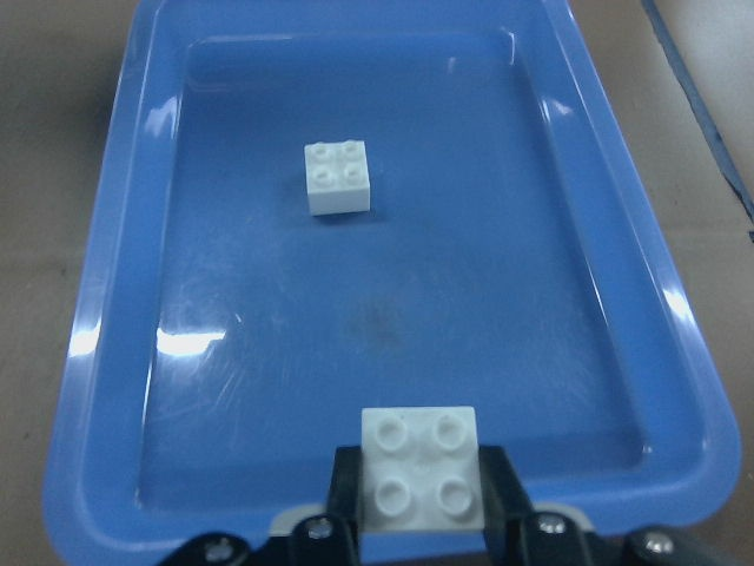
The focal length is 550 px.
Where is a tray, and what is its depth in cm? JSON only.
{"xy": [503, 283], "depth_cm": 27.8}
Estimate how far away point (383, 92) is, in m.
0.342
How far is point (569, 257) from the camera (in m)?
0.287
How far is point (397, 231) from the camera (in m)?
0.291
